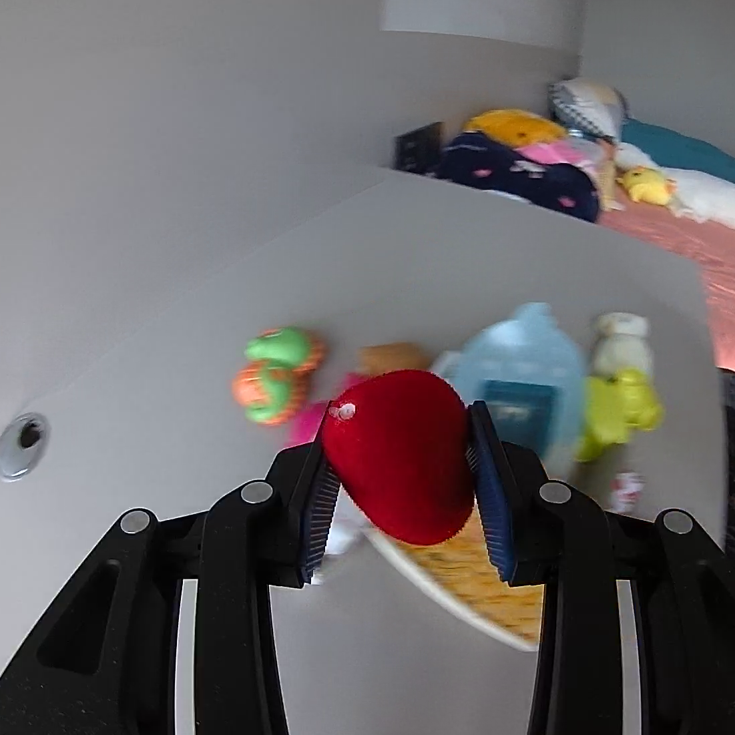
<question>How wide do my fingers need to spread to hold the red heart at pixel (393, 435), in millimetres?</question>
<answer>34 mm</answer>
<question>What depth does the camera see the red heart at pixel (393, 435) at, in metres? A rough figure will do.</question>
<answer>0.10 m</answer>
